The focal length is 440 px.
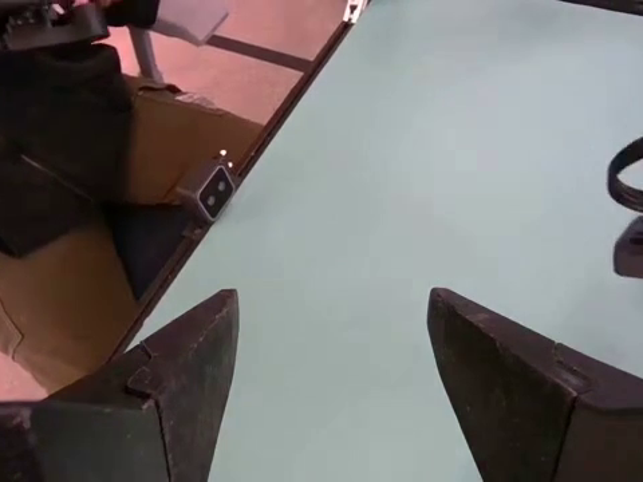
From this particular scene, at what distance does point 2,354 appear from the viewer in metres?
0.620

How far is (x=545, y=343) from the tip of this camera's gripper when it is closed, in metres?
0.046

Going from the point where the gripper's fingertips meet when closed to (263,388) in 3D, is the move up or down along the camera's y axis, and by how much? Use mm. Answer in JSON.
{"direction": "down", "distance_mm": 101}

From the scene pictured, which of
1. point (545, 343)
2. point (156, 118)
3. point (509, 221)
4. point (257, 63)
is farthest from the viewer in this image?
point (257, 63)

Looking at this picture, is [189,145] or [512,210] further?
[189,145]

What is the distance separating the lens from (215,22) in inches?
29.37

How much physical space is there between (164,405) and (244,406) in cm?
31.2

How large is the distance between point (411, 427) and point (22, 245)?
2.100ft

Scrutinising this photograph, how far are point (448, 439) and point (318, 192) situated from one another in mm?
247

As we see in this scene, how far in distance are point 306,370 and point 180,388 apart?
1.002ft

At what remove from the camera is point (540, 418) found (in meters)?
0.068

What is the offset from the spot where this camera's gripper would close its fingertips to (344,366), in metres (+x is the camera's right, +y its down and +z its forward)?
(0.013, 0.083, 0.250)

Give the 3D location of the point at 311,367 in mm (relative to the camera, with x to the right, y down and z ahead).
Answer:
(-9, 103, 361)

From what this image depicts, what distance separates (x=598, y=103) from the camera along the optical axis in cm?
47.1

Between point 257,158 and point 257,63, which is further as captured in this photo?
point 257,63

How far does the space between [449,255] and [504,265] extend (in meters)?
0.047

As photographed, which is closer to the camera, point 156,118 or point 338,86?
point 338,86

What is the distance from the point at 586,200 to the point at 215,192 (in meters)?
0.345

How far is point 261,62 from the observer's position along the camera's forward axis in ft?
5.322

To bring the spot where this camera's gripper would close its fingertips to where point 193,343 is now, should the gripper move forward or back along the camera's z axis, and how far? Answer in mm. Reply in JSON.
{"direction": "back", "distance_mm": 35}

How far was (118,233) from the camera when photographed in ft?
2.739

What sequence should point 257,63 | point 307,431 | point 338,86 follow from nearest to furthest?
point 307,431, point 338,86, point 257,63

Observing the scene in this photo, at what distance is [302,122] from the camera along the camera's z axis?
490 mm

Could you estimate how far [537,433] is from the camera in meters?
0.069

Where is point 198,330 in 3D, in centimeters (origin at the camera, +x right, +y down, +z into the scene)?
(-2.3, 1.6, 8.1)

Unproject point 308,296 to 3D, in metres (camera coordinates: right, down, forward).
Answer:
(-0.012, 0.049, 0.391)

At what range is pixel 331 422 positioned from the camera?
1.115 feet
